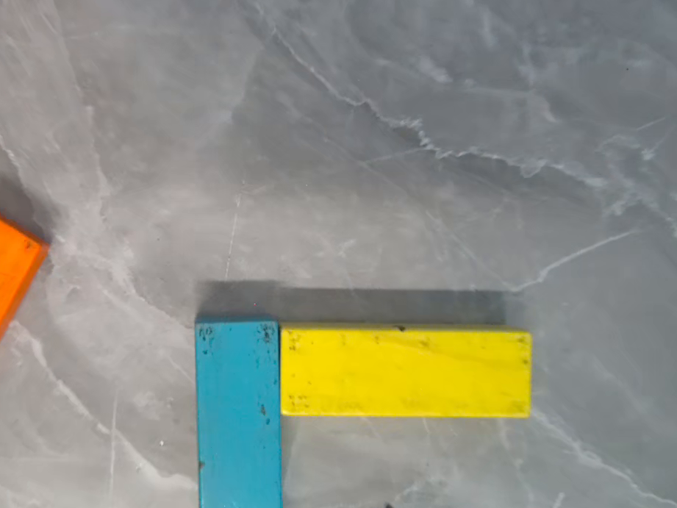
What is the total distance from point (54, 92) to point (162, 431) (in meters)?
0.126

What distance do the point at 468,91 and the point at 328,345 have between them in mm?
107

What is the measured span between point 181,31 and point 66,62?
45 mm

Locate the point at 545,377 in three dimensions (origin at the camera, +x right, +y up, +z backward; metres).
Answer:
(0.075, -0.045, -0.220)

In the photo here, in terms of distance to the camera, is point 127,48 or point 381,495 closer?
point 127,48

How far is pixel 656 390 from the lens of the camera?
23.4cm

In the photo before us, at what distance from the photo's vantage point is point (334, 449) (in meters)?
0.196

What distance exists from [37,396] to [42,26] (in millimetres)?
130

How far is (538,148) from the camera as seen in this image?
0.220m

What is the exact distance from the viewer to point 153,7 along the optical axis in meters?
0.176

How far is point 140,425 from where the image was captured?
0.174 metres

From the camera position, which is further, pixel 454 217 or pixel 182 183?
pixel 454 217

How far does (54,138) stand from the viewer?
16.5cm

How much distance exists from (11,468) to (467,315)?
0.183m

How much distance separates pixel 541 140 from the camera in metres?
0.220

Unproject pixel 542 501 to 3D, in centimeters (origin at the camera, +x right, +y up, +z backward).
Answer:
(7.5, -9.0, -22.0)

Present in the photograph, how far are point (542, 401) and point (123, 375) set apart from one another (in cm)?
16.2

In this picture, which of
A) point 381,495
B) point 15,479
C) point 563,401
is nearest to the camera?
point 15,479

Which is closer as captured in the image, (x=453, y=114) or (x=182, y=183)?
(x=182, y=183)

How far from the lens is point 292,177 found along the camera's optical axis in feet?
0.629

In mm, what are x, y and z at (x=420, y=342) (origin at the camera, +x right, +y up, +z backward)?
(26, -30, -190)

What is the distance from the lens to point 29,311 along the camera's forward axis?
0.533 ft

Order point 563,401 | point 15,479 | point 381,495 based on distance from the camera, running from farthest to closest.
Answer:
point 563,401 > point 381,495 > point 15,479
